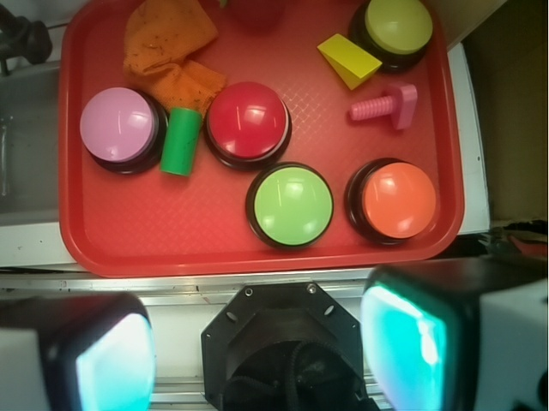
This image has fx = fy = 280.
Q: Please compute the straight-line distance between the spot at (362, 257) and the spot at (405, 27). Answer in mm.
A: ~235 mm
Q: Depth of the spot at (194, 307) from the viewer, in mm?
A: ~290 mm
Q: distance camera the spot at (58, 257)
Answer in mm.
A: ~300 mm
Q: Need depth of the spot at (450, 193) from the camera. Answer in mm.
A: ~284 mm
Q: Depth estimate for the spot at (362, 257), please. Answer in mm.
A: ~282 mm
